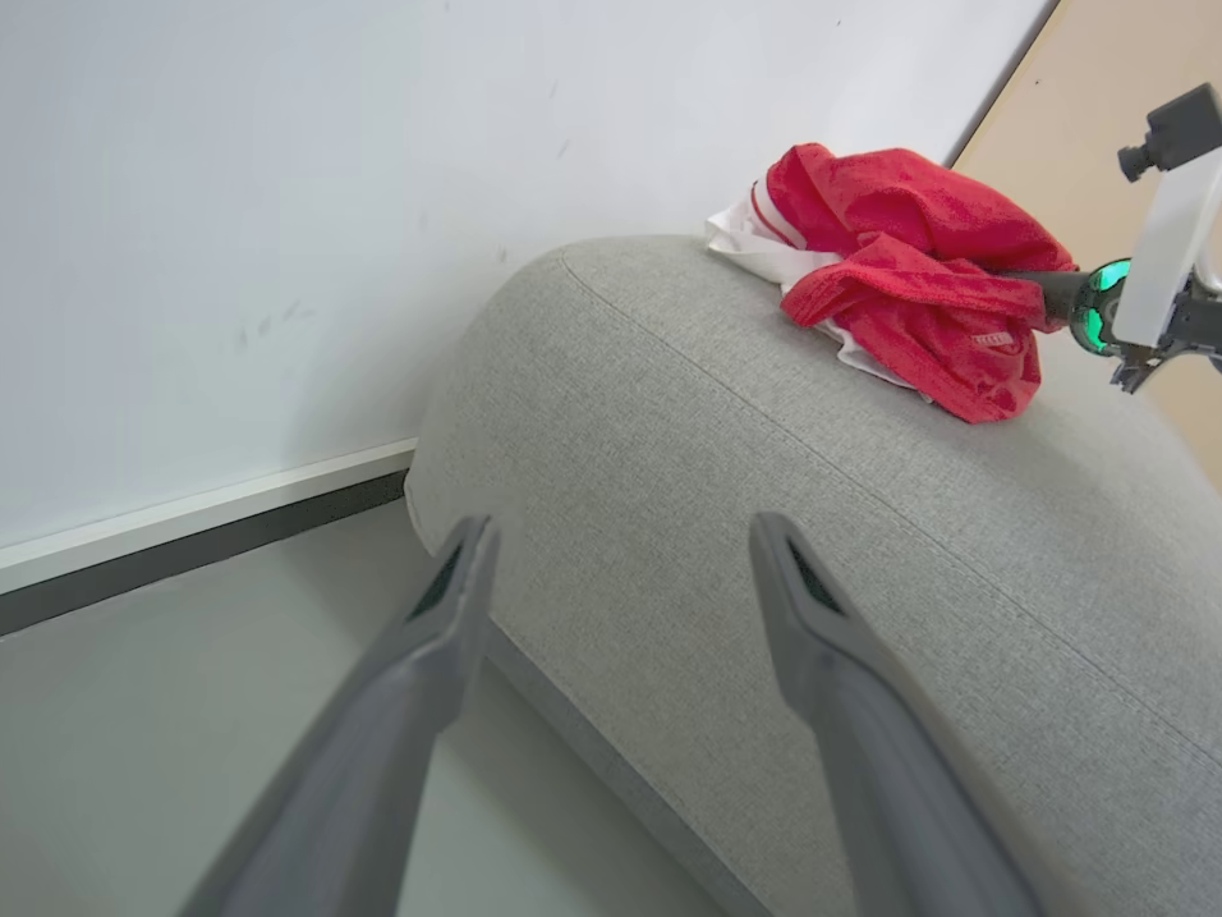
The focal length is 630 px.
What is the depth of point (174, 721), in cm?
38.9
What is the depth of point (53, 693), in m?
0.370
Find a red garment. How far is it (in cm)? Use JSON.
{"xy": [922, 228], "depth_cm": 33.1}
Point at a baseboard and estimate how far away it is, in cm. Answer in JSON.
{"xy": [1, 573], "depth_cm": 34.8}
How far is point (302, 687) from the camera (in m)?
0.442
